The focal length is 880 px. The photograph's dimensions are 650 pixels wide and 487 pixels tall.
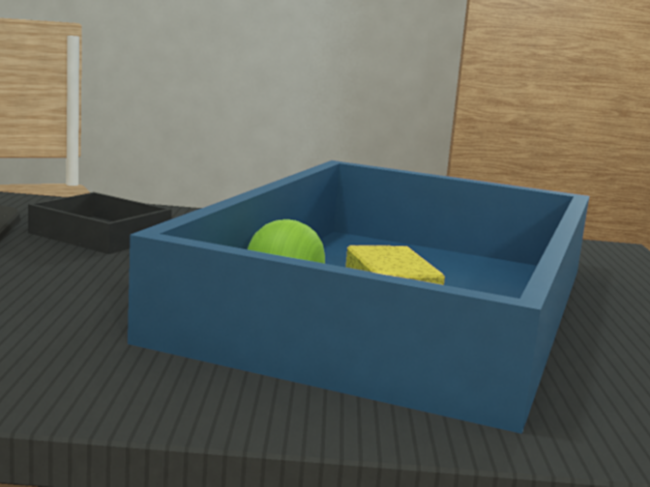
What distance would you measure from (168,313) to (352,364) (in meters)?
0.13

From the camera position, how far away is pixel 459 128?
7.608 ft

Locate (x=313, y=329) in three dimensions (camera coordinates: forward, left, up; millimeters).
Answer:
(531, 7, -52)

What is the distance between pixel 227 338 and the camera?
55.3cm

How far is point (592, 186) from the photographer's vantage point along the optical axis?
7.712ft

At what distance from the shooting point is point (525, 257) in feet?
2.78

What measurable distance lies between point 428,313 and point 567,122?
76.02 inches

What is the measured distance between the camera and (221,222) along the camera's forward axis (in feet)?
2.15

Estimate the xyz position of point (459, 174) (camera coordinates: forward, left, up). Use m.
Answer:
(2.350, -0.362, 0.186)

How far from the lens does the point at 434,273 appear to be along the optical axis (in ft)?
2.26

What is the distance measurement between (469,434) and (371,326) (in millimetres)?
83

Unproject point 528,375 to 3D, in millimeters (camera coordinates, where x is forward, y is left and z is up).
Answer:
(490, -114, -74)

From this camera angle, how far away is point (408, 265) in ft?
2.32

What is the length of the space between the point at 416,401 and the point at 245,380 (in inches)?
4.17

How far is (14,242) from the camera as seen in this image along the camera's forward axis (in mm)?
792

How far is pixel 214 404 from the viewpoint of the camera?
0.50m

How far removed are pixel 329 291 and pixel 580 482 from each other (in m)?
0.17

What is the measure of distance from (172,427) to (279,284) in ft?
0.36
